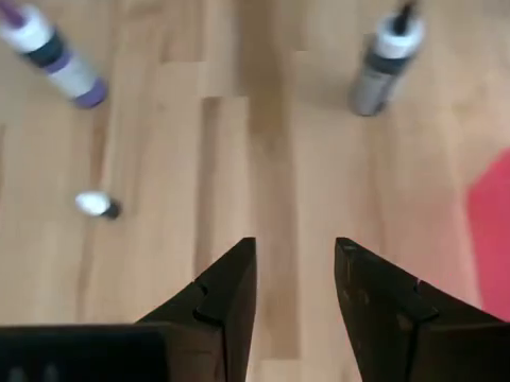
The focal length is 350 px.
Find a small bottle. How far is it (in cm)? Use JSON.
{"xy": [398, 38], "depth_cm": 22.5}
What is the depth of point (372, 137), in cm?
30.9
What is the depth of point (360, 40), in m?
0.34
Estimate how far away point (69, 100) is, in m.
0.34
